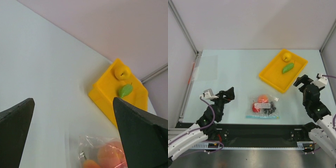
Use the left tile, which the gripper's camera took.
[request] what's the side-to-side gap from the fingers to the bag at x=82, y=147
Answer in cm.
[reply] 2.3 centimetres to the right, roughly.
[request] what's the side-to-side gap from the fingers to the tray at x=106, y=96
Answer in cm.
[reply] 10.5 centimetres to the right, roughly.
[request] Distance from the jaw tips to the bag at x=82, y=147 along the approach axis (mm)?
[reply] 9 millimetres or so.
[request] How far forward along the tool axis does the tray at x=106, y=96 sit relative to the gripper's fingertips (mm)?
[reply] Approximately 159 millimetres.
